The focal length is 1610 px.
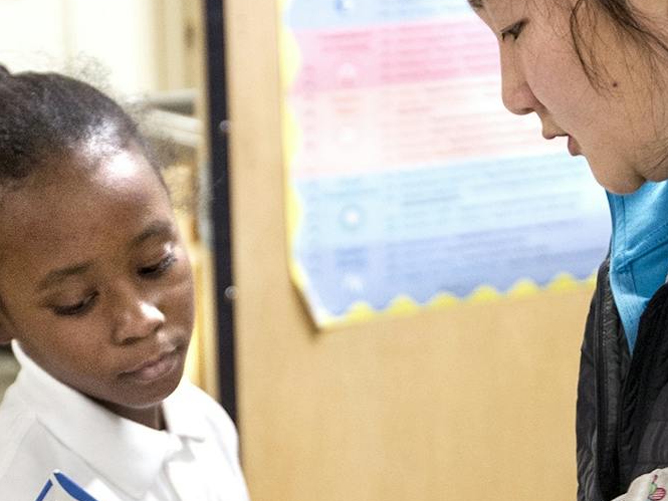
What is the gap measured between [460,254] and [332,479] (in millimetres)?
409

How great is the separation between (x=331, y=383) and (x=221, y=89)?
1.62ft

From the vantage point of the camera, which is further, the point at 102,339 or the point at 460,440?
the point at 460,440

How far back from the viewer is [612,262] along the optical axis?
1116mm

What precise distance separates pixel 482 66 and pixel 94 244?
52.1 inches

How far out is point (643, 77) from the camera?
3.19 feet

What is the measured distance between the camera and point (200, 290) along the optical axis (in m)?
2.51

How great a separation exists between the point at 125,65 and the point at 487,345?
7.84 ft

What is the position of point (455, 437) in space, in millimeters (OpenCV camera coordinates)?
(197, 303, 2602)

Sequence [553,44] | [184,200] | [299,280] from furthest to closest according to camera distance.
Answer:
[299,280]
[184,200]
[553,44]

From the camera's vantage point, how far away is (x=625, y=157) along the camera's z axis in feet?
3.29

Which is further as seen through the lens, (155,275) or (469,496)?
(469,496)

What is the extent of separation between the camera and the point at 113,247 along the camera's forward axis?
1.32 metres

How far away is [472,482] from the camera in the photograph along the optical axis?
263 cm

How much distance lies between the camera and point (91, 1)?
484 cm

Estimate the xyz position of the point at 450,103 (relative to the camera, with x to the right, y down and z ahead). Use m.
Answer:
(0.18, -0.23, 2.51)

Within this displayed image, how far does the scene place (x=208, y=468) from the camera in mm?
1472

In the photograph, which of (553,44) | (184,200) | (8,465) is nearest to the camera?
(553,44)

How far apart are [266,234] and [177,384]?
100 cm

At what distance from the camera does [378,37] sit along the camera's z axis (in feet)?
7.99

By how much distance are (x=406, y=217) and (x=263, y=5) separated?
1.35 feet

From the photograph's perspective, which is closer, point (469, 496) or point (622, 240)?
point (622, 240)

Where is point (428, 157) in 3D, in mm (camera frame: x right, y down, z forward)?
(147, -145, 2504)
